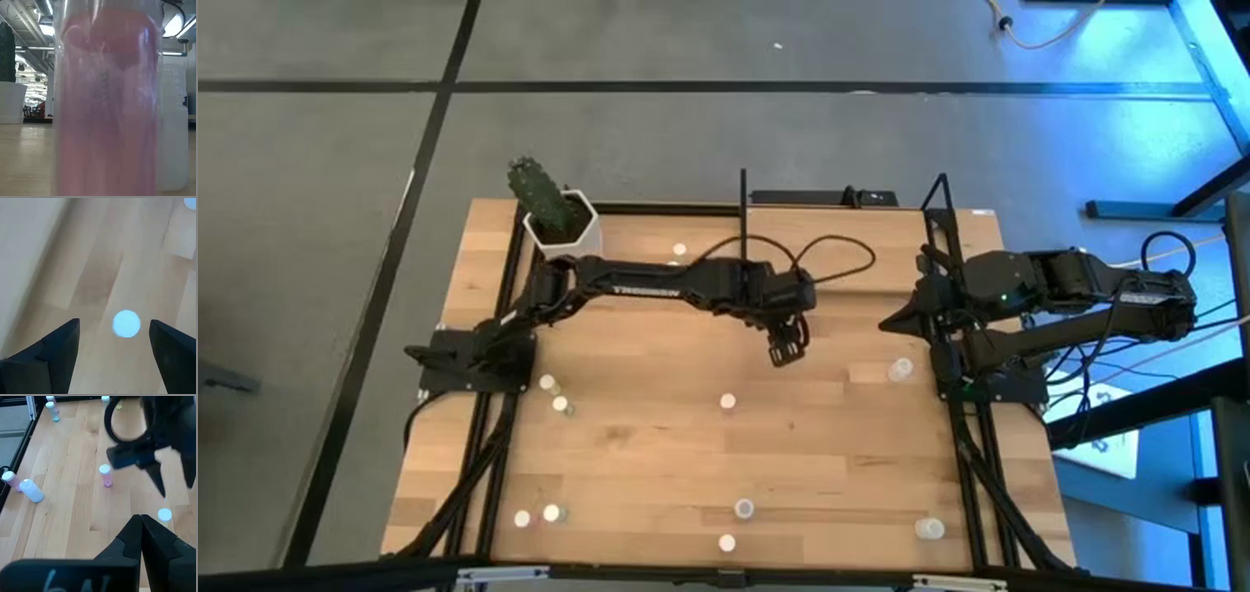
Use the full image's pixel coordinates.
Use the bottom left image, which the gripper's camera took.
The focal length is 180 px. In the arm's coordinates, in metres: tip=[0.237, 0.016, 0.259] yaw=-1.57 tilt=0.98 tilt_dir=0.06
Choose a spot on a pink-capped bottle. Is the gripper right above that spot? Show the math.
Pink-capped bottle: at (105, 476)
Spot straight below the gripper: (140, 587)
Error right in the image ≈ -0.069 m
Error up in the image ≈ 0.227 m
Image right, in the arm's axes = (cos(yaw), sin(yaw)) = (cos(-1.57), sin(-1.57)) = (0.001, -1.000)
Image up, in the arm's axes = (-sin(yaw), cos(yaw)) = (1.000, 0.001)
Move = error right × image right + error up × image up = -0.069 × (0.001, -1.000) + 0.227 × (1.000, 0.001) = (0.227, 0.069) m
Goal = tip + move = (0.237, 0.016) + (0.227, 0.069) = (0.464, 0.085) m
Length of the move = √(0.227² + 0.069²) = 0.237 m
Lined up (within 0.02 m)? 0.237 ≥ 0.02, so no
